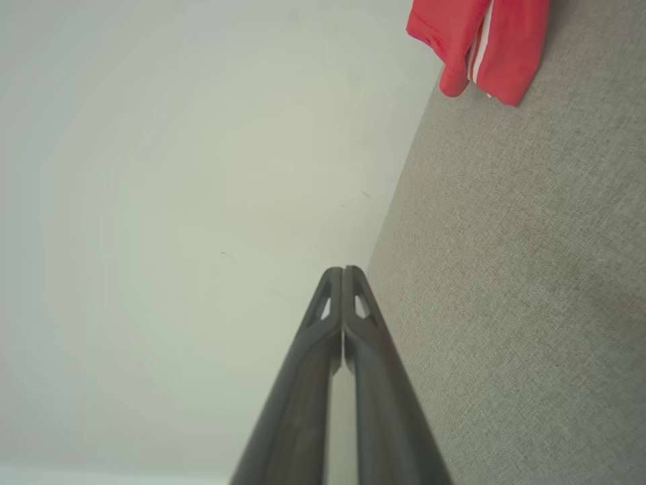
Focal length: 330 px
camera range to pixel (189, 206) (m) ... 0.631
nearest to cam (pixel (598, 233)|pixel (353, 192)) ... pixel (598, 233)
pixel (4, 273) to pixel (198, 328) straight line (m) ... 0.365
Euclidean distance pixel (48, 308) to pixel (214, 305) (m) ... 0.322
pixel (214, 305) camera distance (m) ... 0.722
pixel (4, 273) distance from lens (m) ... 0.653
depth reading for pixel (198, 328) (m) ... 0.746
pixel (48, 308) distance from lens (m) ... 0.690
